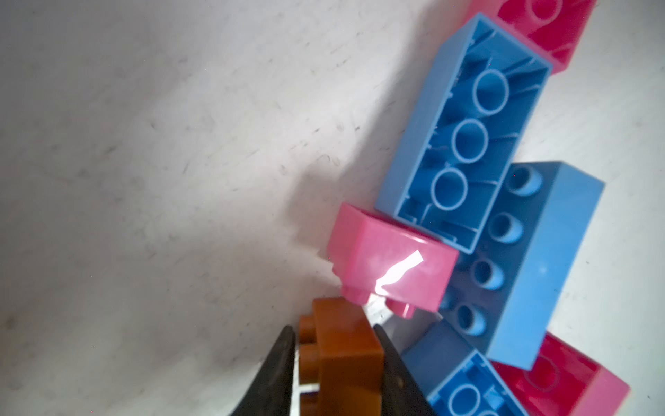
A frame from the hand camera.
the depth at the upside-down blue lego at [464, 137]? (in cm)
It's about 8.0 cm away.
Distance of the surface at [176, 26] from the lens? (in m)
Its depth is about 0.078 m.
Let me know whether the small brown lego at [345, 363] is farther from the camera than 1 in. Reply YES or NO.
YES.
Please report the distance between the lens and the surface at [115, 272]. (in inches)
Maybe 3.3 in.
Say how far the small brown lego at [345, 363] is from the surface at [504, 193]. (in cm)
Looks like 7.6 cm.
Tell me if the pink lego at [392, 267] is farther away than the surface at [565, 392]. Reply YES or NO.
NO.
